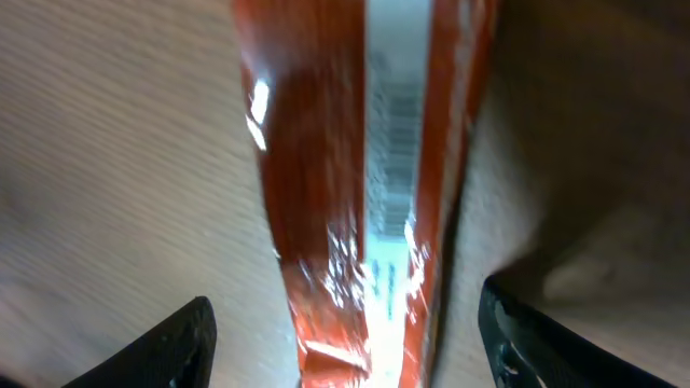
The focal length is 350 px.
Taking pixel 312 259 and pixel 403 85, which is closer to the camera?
pixel 403 85

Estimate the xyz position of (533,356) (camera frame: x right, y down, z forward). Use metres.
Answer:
(0.039, 0.033, 0.070)

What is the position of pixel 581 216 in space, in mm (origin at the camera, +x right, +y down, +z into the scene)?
(52, 5, 75)

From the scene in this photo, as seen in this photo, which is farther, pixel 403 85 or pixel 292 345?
pixel 292 345

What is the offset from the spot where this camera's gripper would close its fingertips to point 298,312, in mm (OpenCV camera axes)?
(-14, 3, 17)

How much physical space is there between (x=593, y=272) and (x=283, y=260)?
0.080 metres

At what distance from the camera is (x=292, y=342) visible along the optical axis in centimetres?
13.6

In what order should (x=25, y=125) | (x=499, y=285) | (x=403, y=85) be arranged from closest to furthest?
(x=403, y=85)
(x=499, y=285)
(x=25, y=125)

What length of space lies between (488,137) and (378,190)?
0.027 meters

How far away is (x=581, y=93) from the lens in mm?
65

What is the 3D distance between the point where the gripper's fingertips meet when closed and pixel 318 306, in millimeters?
14

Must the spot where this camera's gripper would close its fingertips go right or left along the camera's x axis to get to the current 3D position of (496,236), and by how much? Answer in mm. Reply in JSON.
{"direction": "right", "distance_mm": 38}

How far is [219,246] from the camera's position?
0.410 feet

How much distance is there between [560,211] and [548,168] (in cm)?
1.1

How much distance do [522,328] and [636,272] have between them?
0.030 metres

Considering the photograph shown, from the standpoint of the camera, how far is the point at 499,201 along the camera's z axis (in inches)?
3.16

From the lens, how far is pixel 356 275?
97 mm

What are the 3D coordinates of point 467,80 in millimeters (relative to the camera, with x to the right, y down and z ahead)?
(25, -22, 69)

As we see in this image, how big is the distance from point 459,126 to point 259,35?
48 millimetres

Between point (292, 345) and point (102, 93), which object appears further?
point (292, 345)

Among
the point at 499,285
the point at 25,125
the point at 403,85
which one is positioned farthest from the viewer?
the point at 25,125

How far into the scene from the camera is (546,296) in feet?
0.288

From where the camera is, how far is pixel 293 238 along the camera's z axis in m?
0.099

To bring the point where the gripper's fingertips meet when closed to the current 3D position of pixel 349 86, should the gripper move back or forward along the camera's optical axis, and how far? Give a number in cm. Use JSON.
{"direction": "back", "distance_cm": 2.1}

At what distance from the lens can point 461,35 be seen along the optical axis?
65 mm

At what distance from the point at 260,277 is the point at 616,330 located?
4.11 inches

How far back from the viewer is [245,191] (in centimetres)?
10.8
